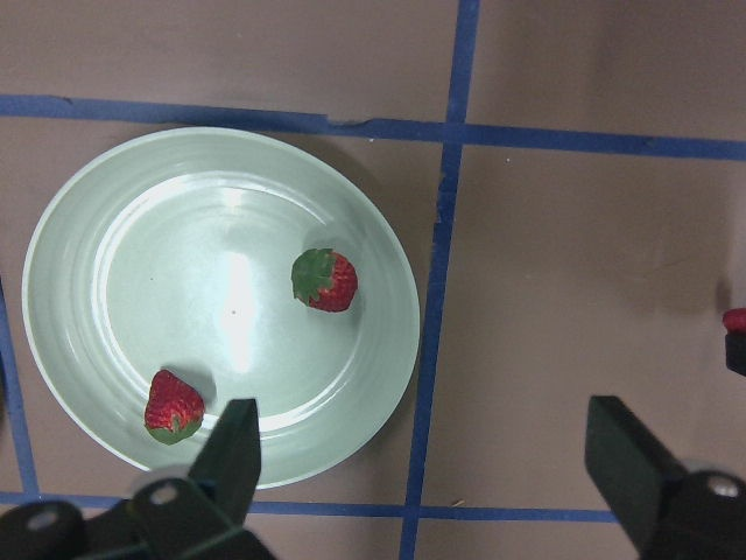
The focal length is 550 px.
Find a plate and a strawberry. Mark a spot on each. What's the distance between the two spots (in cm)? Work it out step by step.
Plate: pixel (164, 250), depth ≈ 28.1 cm
Strawberry: pixel (324, 279), depth ≈ 26.1 cm
Gap in the image plane ≈ 8.6 cm
Depth gap = 28.1 - 26.1 = 2.0 cm
Straight-line distance = √(gap in the image plane² + depth gap²) = √(8.6² + 2.0²) = 8.8 cm
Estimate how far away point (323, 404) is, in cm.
31.1
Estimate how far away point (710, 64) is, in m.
0.264
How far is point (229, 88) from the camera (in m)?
0.261
